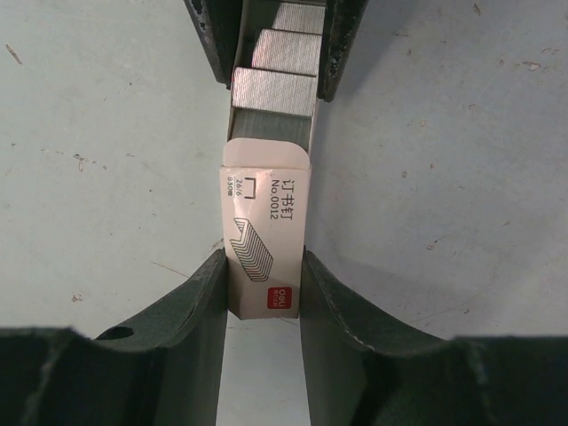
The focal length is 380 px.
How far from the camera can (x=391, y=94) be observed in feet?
0.45

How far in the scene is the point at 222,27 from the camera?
4.02 inches

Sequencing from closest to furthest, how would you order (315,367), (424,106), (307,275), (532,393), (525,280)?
1. (532,393)
2. (315,367)
3. (307,275)
4. (424,106)
5. (525,280)

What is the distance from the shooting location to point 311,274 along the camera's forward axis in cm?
11.4

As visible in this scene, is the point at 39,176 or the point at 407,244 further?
the point at 407,244

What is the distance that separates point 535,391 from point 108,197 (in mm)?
140

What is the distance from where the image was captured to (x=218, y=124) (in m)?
0.14

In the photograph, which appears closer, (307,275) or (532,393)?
(532,393)

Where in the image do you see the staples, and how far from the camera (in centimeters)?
(275, 89), 11.9 centimeters

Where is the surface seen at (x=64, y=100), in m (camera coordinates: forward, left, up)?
(0.128, 0.076, 0.039)

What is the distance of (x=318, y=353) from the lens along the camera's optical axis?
9.1 cm

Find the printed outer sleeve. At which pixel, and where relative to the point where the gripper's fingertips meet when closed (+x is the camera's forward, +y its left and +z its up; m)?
[264, 222], offset (-0.023, -0.002, 0.014)

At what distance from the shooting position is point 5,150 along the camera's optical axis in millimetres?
132

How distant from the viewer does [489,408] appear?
0.03 m

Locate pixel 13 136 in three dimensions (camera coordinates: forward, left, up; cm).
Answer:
(13.0, 9.6, 2.7)

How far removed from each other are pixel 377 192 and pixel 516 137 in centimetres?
5.5

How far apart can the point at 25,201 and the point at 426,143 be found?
0.15 meters

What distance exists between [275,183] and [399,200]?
0.180 feet

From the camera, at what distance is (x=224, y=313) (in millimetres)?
129
